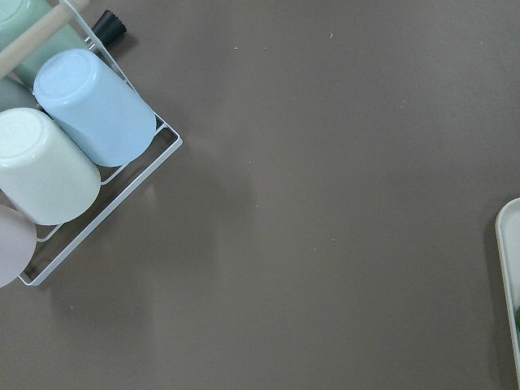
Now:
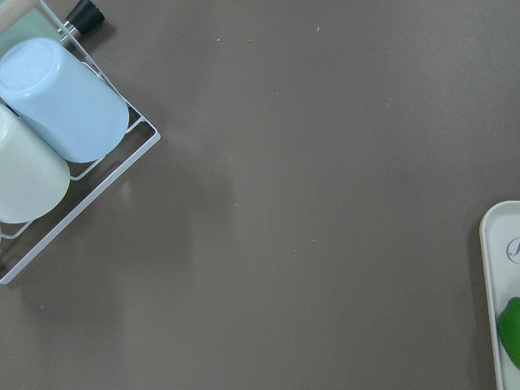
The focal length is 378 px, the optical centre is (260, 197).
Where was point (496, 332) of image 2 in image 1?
[515, 326]
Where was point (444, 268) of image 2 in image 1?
[461, 264]
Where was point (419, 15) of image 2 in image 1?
[429, 20]
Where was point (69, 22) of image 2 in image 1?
[93, 34]
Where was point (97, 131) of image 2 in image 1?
[127, 136]
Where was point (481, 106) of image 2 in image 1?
[493, 106]
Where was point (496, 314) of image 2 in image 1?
[514, 308]
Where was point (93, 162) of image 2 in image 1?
[118, 168]
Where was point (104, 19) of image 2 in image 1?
[126, 30]
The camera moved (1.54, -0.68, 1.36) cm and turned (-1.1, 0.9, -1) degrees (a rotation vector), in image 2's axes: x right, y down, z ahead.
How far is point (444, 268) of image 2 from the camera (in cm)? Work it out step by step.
Same point in image 1: (461, 264)
Lens distortion: small
Without the rotation = (461, 264) rotated by (1.1, -0.9, 1) degrees = (452, 259)
Shift in y = 259 - 268 = -9 px, too small to triangulate
Depth by eye ~ 38.3 cm
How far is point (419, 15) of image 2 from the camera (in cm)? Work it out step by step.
Same point in image 1: (429, 20)
Lens distortion: small
Without the rotation = (429, 20) rotated by (1.1, -0.9, 1) degrees = (427, 15)
Shift in x = 427 - 419 = 8 px, too small to triangulate
Depth by eye ~ 45.2 cm
